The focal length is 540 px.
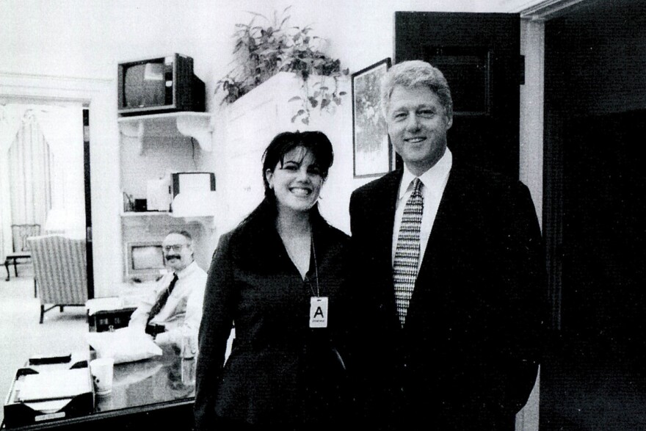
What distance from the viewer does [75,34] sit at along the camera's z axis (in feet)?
12.9

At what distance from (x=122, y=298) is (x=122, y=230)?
693 mm

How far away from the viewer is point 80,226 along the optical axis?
7895mm

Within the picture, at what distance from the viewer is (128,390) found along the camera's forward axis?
1.91 m

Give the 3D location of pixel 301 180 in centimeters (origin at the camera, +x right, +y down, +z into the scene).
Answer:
(-6, -10, 158)

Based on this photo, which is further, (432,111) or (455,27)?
(455,27)

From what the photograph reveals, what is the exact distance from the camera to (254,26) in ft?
13.2

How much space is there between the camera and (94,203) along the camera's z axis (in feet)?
13.4

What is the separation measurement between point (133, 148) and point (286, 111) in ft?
6.29

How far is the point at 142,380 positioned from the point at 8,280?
7806 millimetres

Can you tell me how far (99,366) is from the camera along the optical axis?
6.10 feet

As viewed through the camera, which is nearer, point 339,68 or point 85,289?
point 339,68

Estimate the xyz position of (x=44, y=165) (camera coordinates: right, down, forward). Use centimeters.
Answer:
(-491, -88, 959)

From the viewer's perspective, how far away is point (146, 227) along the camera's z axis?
13.9 feet

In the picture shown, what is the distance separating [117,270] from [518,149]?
310cm

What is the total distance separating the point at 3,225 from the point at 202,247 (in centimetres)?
679

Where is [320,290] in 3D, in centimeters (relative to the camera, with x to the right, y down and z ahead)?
(-1, 21, 154)

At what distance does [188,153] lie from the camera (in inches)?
175

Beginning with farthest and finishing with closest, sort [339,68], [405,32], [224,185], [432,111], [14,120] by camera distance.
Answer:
[14,120] → [224,185] → [339,68] → [405,32] → [432,111]

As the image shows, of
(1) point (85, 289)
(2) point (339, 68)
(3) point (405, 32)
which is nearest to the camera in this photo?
(3) point (405, 32)

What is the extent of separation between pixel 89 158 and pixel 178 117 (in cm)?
81

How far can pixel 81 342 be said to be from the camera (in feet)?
16.2

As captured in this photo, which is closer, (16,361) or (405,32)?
(405,32)
